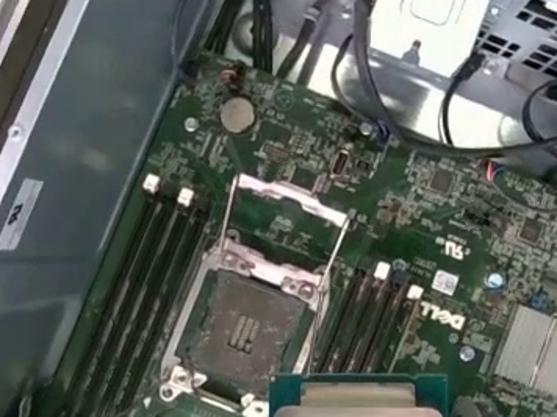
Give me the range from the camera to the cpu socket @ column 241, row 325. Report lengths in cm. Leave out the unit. 35.2
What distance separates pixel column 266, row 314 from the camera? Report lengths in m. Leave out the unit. 0.349
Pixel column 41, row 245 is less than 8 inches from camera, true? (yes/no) no
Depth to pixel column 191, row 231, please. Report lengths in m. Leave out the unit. 0.355
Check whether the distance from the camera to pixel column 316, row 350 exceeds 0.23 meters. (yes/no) yes
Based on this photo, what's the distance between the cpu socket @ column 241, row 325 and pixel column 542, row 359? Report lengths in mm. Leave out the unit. 168
